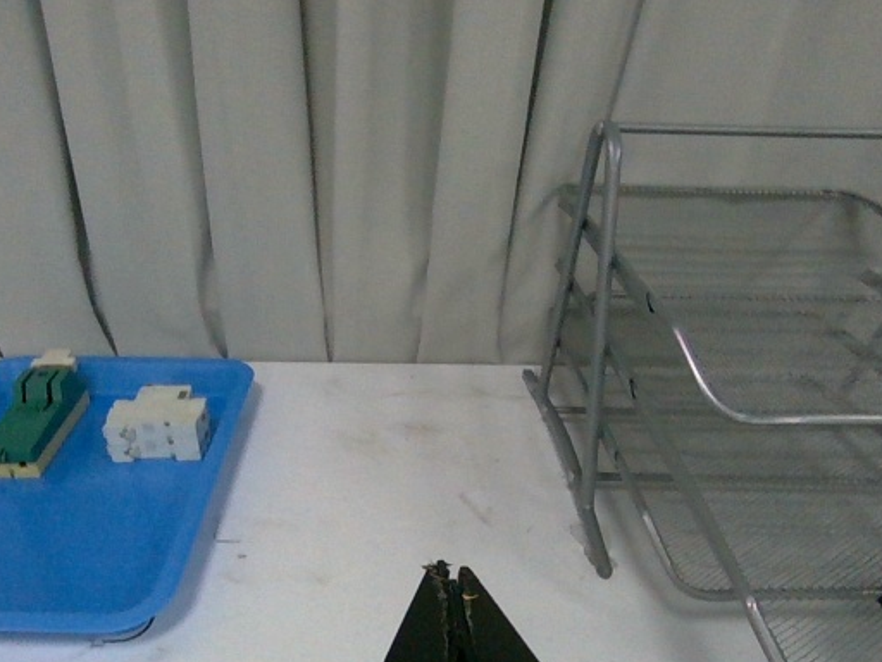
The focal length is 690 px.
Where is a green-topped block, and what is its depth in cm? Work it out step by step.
Position in the image: (35, 419)
Endpoints: (9, 405), (66, 437)
Span in pixels = √((66 − 9)² + (437 − 405)²) = 65 px
True span ≈ 5.6 cm
Depth = focal length × true span / span in pixels = 690 × 5.6 / 65 = 59.4 cm
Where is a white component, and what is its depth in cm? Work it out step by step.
Position in the image: (157, 423)
Endpoints: (103, 424), (208, 422)
Span in pixels = √((208 − 103)² + (424 − 422)²) = 105 px
True span ≈ 8.3 cm
Depth = focal length × true span / span in pixels = 690 × 8.3 / 105 = 54.5 cm
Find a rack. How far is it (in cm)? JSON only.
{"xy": [596, 359], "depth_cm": 46.7}
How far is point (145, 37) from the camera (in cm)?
52.2
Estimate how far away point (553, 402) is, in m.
0.658
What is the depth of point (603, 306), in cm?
45.6
